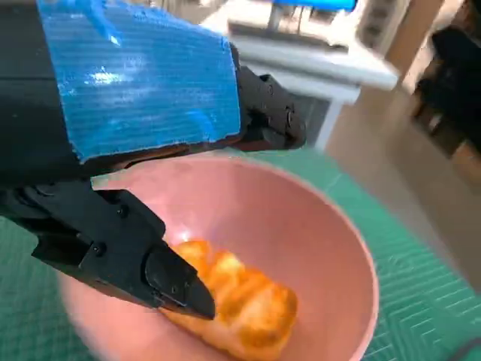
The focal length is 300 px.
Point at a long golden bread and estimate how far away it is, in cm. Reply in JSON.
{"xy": [251, 327], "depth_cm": 17.6}
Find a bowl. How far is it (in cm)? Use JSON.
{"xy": [254, 210], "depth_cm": 27.9}
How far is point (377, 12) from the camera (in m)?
3.405
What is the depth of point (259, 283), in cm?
20.2
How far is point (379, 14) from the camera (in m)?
3.405
